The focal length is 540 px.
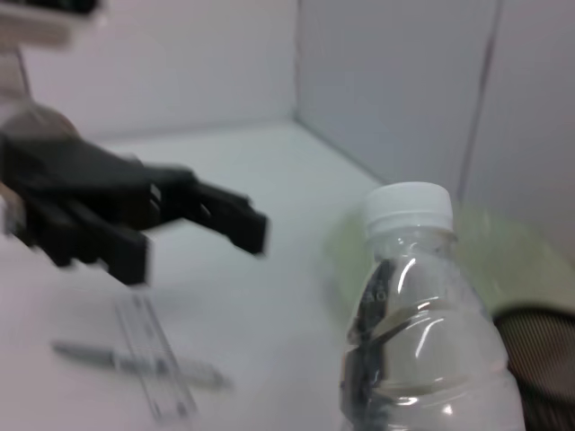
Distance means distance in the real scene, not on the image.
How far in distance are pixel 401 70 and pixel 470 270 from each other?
258 millimetres

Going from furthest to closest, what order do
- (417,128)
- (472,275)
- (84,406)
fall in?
1. (417,128)
2. (472,275)
3. (84,406)

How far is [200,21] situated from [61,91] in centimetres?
21.8

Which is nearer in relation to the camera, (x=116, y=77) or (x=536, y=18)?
(x=536, y=18)

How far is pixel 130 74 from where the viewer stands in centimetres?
78.6

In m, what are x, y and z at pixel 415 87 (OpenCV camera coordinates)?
(0.143, -0.152, 0.640)

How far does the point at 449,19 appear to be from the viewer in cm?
57.1

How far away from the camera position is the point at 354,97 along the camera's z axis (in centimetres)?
75.6

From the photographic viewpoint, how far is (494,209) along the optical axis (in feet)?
1.88

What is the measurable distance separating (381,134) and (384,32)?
126 millimetres

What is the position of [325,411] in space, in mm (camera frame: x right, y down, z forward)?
(24, 144, 404)

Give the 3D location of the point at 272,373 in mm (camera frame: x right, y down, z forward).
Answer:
(-16, 125, 434)

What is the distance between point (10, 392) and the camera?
40.1 centimetres

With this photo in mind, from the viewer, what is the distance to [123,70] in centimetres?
77.8

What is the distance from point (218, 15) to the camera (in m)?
0.80

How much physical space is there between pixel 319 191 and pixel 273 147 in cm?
16.0

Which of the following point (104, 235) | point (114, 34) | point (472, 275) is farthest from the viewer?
point (114, 34)

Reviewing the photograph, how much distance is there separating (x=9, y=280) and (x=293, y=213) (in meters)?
0.32

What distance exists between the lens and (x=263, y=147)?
0.85m

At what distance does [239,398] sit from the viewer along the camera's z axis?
410mm

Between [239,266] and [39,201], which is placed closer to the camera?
[39,201]

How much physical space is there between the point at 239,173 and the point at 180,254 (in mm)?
216

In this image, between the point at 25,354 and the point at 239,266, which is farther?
the point at 239,266
